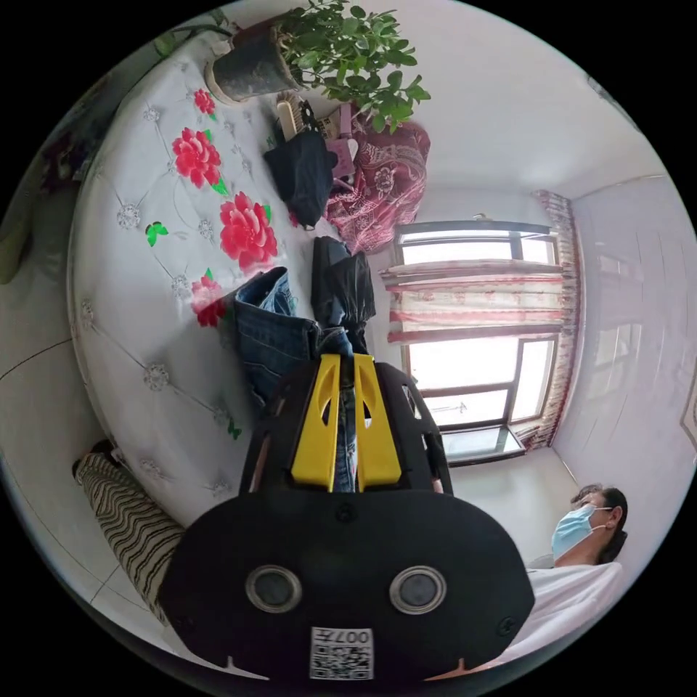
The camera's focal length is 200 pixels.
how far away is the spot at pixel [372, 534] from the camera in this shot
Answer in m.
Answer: 0.04 metres.
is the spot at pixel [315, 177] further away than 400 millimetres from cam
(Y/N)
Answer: Y.
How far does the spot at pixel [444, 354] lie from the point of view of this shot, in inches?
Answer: 82 inches.
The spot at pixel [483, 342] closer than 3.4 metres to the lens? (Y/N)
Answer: Y.
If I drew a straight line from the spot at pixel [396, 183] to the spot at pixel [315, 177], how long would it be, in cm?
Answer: 54 centimetres.
